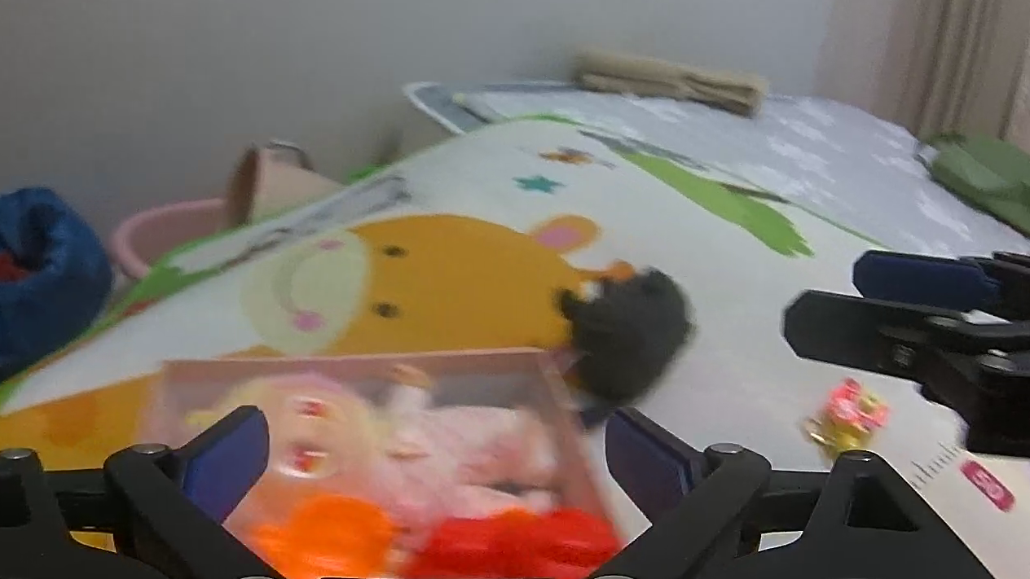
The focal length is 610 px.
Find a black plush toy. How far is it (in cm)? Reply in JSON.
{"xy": [629, 333], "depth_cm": 34.6}
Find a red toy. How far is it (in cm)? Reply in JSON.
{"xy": [515, 537], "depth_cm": 20.5}
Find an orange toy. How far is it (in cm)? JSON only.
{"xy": [327, 532], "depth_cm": 21.6}
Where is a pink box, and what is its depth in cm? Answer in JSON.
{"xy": [548, 374], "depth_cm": 29.5}
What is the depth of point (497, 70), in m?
1.193
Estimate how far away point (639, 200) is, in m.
0.556
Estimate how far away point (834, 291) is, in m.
0.472
